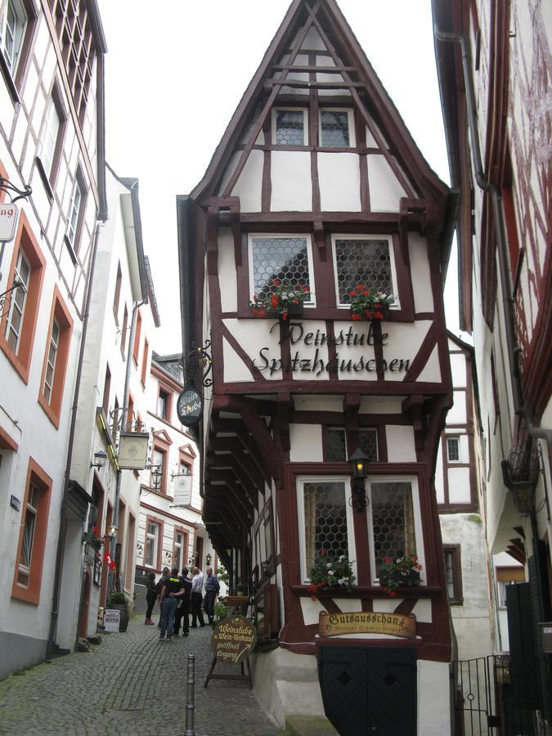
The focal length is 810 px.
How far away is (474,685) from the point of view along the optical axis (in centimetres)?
2003

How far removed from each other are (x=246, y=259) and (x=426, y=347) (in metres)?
3.00

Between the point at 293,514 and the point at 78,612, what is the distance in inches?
272

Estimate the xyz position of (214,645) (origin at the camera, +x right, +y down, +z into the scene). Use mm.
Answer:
(-871, 3941, 11562)

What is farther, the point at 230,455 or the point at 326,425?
the point at 230,455

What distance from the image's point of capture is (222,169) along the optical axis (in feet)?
41.4

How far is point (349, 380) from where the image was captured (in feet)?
38.0

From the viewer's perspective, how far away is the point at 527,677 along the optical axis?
10.5m

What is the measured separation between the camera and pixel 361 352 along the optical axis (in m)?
11.8

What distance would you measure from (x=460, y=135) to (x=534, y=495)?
744cm

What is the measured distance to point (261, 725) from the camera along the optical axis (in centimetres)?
940

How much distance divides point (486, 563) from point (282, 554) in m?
13.5

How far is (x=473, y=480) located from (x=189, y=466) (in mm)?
18803

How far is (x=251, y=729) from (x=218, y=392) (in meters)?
4.44

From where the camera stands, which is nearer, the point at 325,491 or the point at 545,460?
the point at 545,460

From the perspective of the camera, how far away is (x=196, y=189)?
12.4 metres

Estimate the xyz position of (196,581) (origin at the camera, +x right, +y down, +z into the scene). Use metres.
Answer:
(-2.03, 5.46, 20.80)

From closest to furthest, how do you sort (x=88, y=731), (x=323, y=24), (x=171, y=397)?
(x=88, y=731) → (x=323, y=24) → (x=171, y=397)

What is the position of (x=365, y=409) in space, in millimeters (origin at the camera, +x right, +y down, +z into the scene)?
(1291, 598, 11797)

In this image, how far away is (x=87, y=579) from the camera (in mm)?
17422

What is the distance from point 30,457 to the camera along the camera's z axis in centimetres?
1250

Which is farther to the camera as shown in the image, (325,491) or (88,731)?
(325,491)

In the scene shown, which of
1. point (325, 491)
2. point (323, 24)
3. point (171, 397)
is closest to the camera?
point (325, 491)
